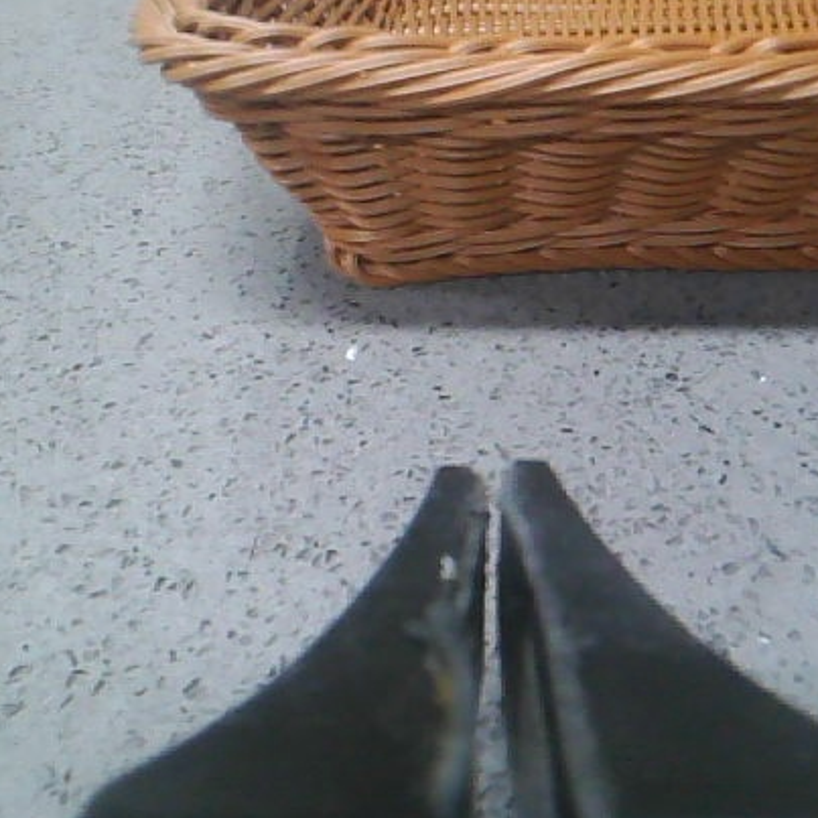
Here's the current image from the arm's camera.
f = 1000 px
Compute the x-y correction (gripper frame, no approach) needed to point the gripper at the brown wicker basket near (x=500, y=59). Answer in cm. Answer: right: 0.4cm; up: 4.9cm
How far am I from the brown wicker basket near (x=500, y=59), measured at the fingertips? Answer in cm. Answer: 9.9cm
